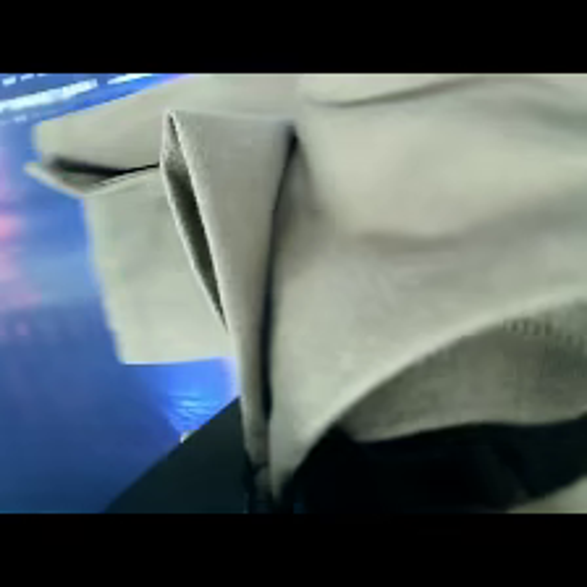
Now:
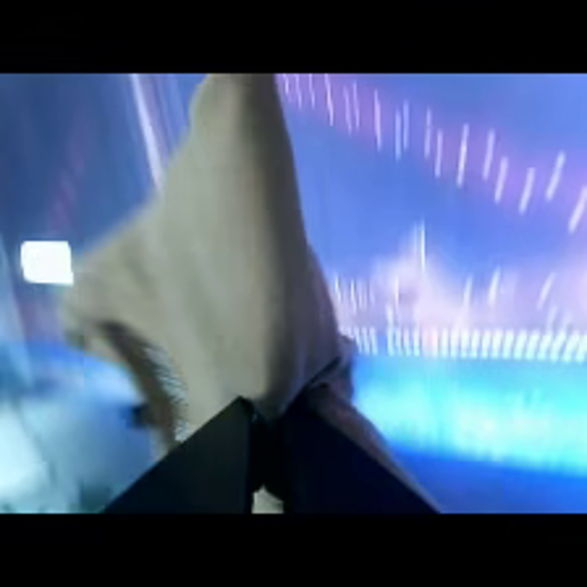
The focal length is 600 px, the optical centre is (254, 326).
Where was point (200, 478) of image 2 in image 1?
on the gripper
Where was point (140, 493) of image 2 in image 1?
on the gripper
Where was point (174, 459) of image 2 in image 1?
on the gripper
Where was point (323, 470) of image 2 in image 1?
on the gripper
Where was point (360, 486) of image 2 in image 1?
on the gripper
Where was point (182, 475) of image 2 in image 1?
on the gripper
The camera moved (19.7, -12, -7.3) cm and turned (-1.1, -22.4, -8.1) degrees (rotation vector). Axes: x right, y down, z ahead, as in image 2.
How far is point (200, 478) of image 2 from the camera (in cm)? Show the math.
In image 1: it moves with the camera, so can't triangulate
Depth ~ 11.0 cm
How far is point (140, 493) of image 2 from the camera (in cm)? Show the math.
In image 1: it moves with the camera, so can't triangulate
Depth ~ 10.5 cm
